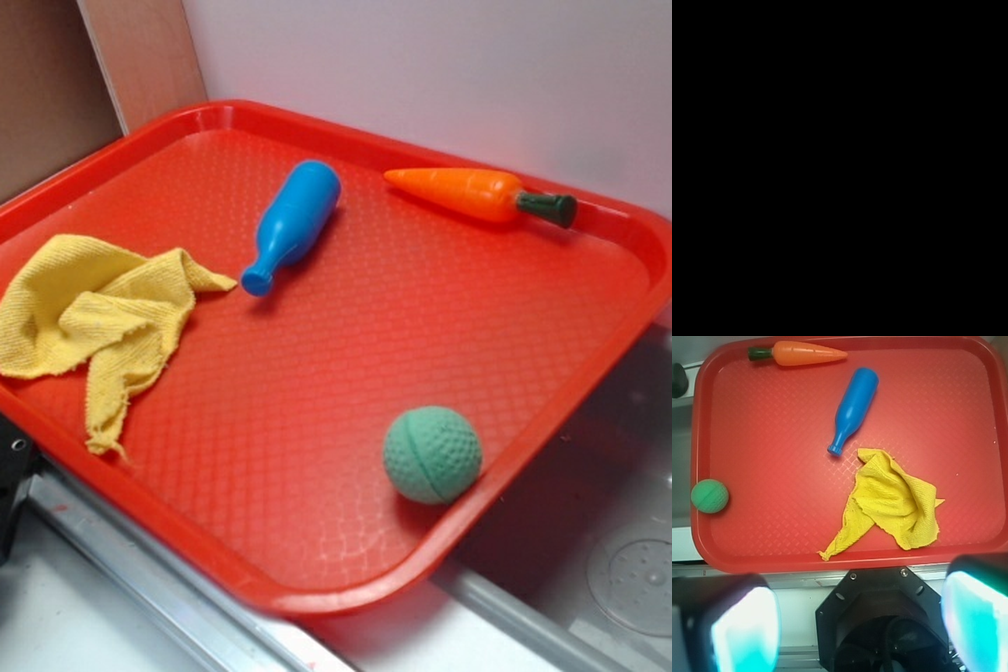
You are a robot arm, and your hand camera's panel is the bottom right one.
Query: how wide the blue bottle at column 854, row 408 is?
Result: 3.4 centimetres, roughly.
